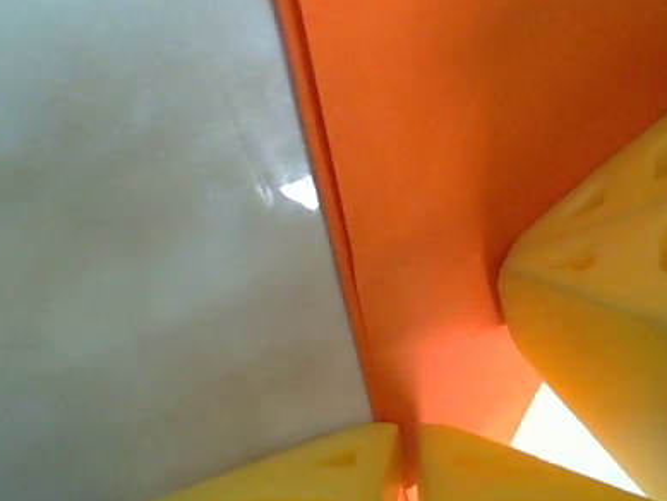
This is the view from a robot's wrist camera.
The spot at pixel [21, 424] is at a depth of 2.7 inches.
The distance from the camera to the spot at pixel [544, 431] is 4.4 inches.
From the look of it, the spot at pixel [211, 170] is 2.6 inches from the camera.
The actual distance between the spot at pixel [273, 282] and the spot at pixel [264, 470] is close to 0.8 inches.
The camera is separated from the spot at pixel [264, 470] by 3.1 inches.
From the look of it, the spot at pixel [270, 234] is 2.8 inches from the camera.
The camera sees the spot at pixel [273, 282] at a depth of 3.0 inches.
